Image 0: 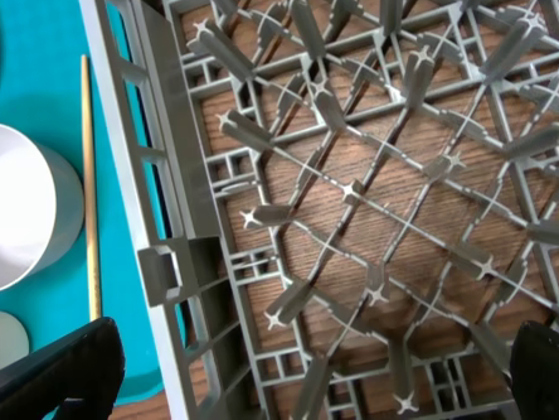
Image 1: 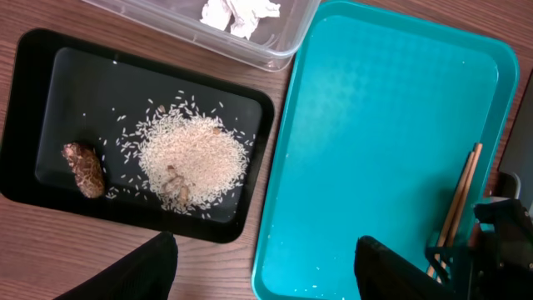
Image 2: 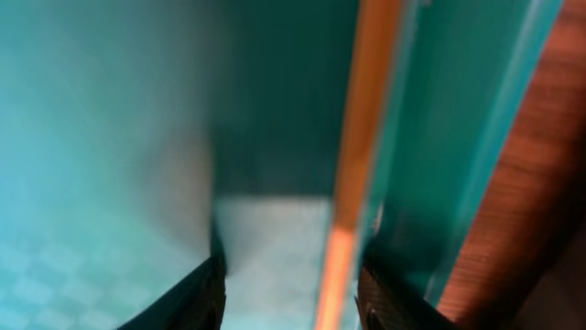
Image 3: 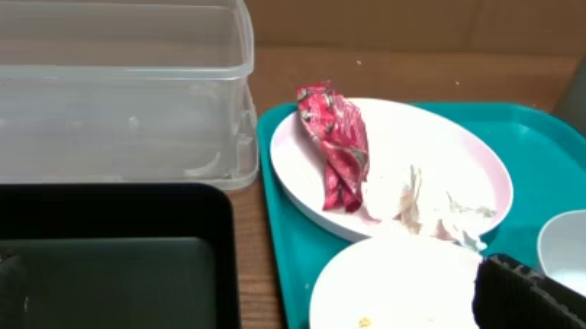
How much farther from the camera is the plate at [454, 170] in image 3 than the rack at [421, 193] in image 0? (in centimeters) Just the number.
11.2
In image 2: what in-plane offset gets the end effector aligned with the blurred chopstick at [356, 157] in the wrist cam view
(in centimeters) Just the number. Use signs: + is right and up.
1.7, 4.1
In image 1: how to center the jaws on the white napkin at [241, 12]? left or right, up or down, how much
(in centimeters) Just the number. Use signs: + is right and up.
-2.8, 7.8
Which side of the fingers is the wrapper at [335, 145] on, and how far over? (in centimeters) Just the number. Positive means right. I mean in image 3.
6.6
